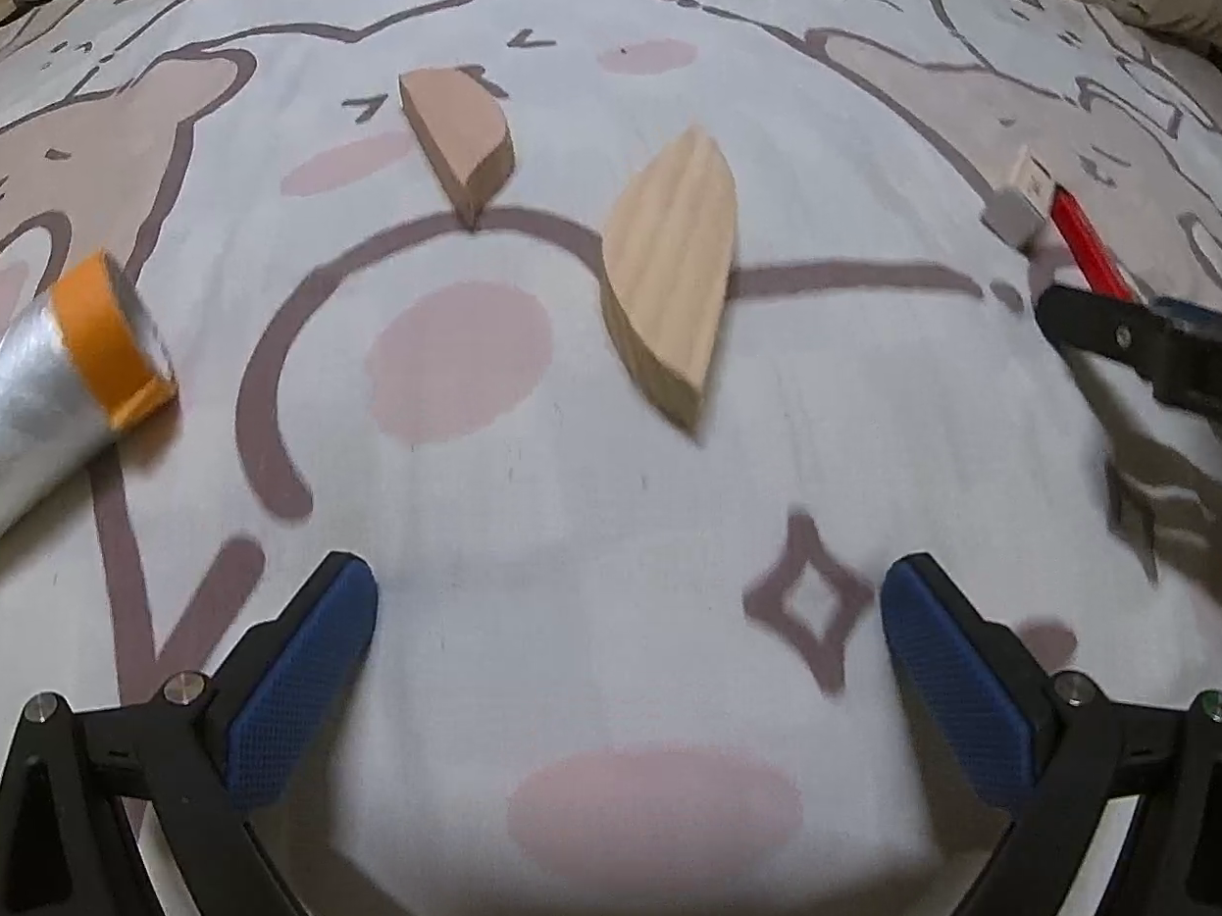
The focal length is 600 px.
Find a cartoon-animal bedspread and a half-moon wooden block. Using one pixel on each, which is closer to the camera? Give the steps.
Cartoon-animal bedspread: pixel (628, 721), depth ≈ 9.1 cm
Half-moon wooden block: pixel (671, 221), depth ≈ 14.2 cm
Comparison: 9.1 < 14.2
Closer to the camera: cartoon-animal bedspread
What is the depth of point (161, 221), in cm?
16.2
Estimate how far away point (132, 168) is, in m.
0.182
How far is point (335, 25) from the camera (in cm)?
25.1
